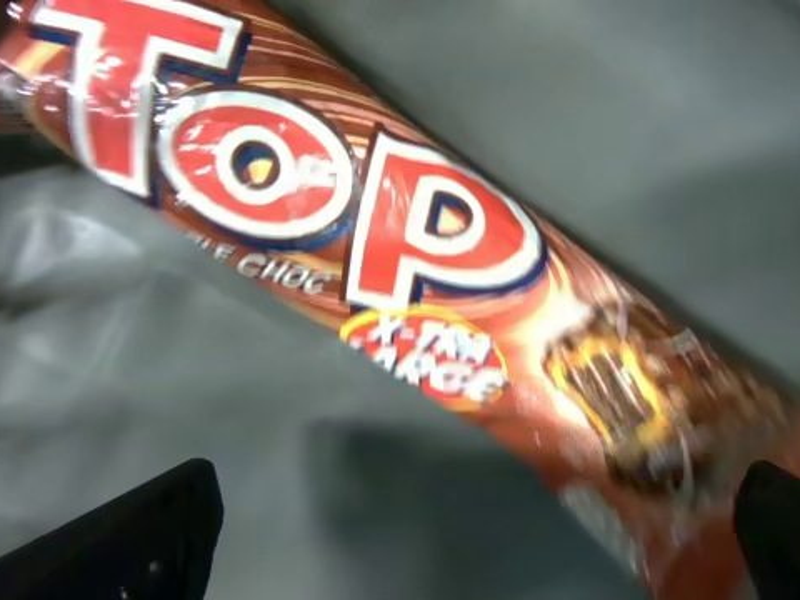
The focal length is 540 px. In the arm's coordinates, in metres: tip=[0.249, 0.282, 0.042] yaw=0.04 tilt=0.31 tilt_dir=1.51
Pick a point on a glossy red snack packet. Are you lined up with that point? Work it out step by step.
Glossy red snack packet: pixel (200, 105)
Spot straight below the gripper: (465, 434)
Offset right in the picture ~ -0.044 m
Offset up in the picture ~ 0.066 m
Picture right, in the arm's axes = (cos(yaw), sin(yaw)) = (cos(0.04), sin(0.04)) = (0.999, 0.040)
Picture up, in the arm's axes = (-sin(yaw), cos(yaw)) = (-0.040, 0.999)
Move = offset right * picture right + offset up * picture up = -0.044 * (0.999, 0.040) + 0.066 * (-0.040, 0.999) = (-0.047, 0.064) m
New position = tip + move = (0.249, 0.282) + (-0.047, 0.064) = (0.202, 0.346) m
Distance to move = sqrt((-0.047)**2 + 0.064**2) = 0.079 m
Lined up (within 0.02 m)? 0.079 >= 0.02, so no
